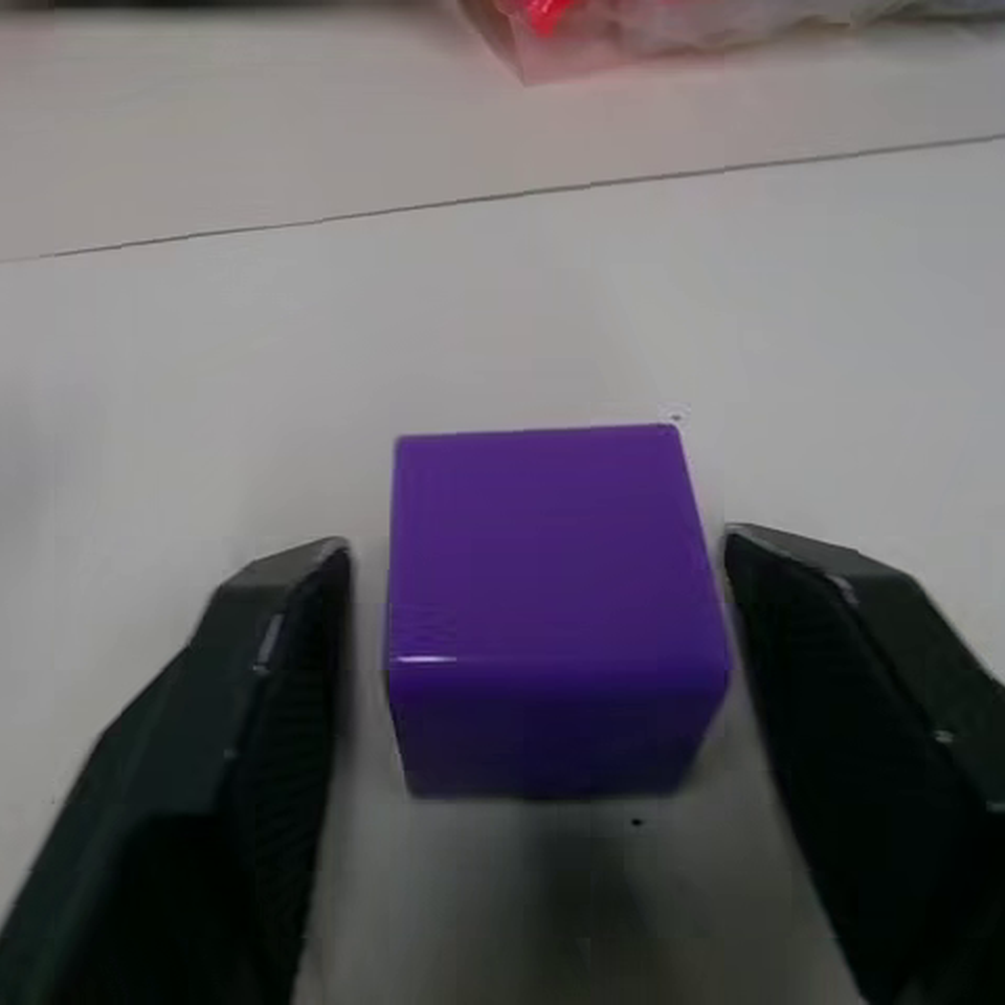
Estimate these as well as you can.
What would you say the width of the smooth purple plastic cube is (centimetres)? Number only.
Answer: 3.1
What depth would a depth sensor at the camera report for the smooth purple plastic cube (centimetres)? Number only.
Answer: 7.7
